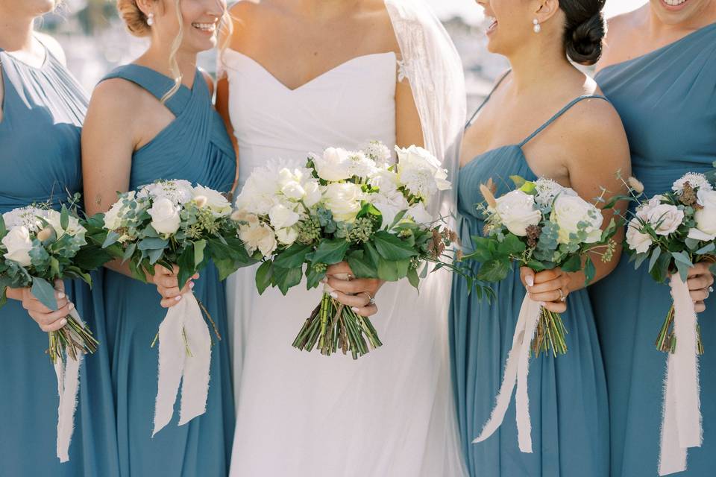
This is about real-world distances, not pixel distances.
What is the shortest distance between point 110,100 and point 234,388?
4.97 feet

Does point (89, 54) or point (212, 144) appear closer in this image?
point (212, 144)

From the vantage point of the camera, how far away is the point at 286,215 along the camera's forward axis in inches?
117

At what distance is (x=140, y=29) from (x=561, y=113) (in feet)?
6.93

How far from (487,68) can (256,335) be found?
12.2 metres

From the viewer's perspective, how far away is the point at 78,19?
16.1 m

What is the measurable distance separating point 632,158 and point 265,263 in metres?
1.77

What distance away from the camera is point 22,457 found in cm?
354

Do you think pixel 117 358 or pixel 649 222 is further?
pixel 117 358

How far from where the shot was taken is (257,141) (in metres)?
3.92

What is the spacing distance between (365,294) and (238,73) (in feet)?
4.62

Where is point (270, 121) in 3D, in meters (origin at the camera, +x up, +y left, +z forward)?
(0.59, 0.44, 3.85)

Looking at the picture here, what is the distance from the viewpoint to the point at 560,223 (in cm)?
293

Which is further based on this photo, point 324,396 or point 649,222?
point 324,396

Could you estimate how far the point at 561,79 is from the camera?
3508 mm

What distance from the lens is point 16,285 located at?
3.10m

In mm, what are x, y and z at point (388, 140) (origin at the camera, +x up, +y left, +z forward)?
(493, -152, 3883)

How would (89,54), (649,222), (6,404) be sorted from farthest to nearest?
(89,54)
(6,404)
(649,222)

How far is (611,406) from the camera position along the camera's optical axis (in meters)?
3.48

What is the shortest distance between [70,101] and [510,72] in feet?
7.51

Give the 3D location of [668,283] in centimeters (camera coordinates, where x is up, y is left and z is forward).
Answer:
(-19, -133, 330)

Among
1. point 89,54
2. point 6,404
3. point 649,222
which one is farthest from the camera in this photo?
point 89,54

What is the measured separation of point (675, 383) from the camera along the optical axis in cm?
313
